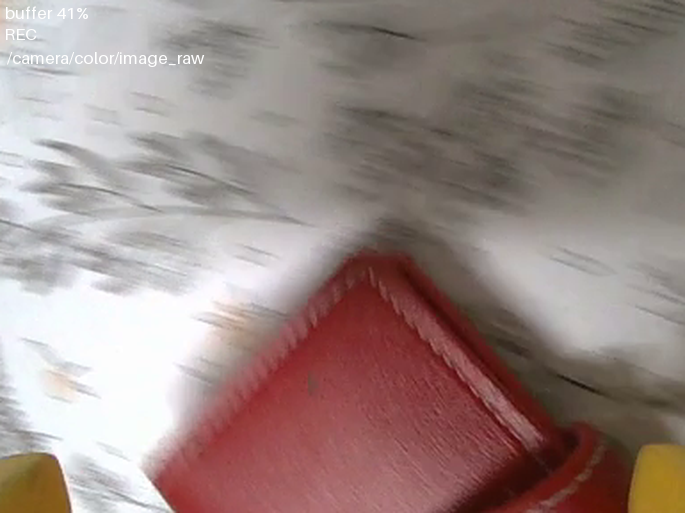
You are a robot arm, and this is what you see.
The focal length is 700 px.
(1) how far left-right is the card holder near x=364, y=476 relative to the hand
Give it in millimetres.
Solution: 3 millimeters right
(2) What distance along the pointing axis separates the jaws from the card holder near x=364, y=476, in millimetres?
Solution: 19 millimeters
